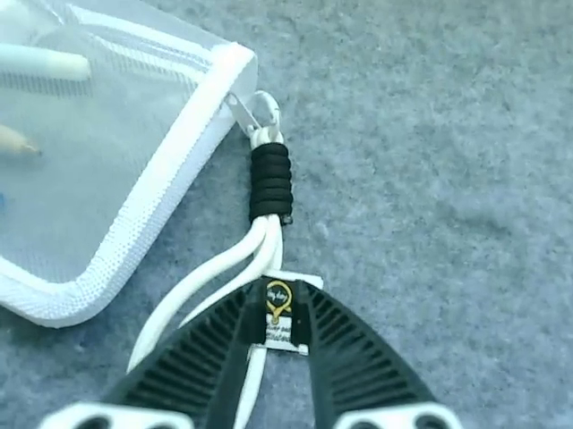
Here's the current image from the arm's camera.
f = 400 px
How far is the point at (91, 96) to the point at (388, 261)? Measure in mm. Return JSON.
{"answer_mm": 147}

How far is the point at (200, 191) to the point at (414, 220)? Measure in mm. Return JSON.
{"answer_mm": 91}

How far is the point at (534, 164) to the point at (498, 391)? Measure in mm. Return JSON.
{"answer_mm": 102}

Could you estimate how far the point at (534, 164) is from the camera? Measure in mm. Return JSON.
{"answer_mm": 188}

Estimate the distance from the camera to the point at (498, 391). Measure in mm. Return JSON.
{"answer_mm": 151}

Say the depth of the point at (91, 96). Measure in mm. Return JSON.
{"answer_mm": 178}

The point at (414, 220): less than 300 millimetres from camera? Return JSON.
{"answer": true}

